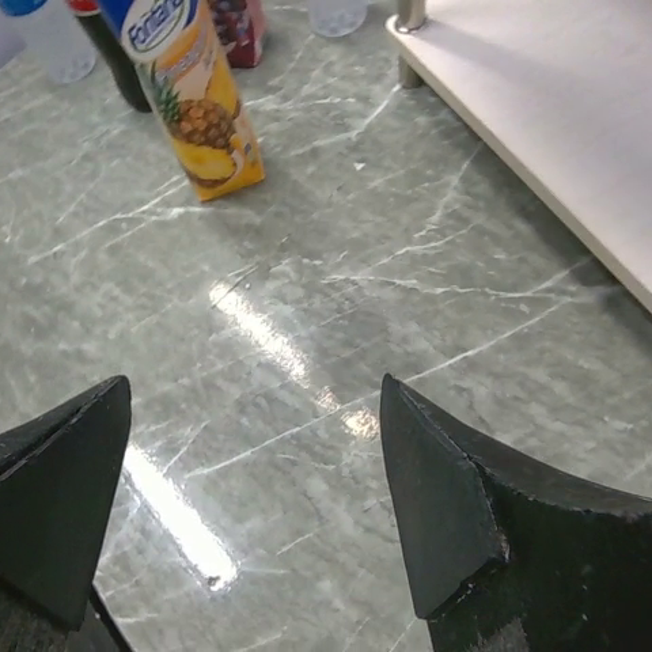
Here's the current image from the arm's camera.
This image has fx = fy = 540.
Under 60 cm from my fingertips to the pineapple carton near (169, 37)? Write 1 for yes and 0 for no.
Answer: 1
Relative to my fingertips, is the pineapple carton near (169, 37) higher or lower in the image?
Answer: higher
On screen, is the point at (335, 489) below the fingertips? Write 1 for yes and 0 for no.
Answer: 1
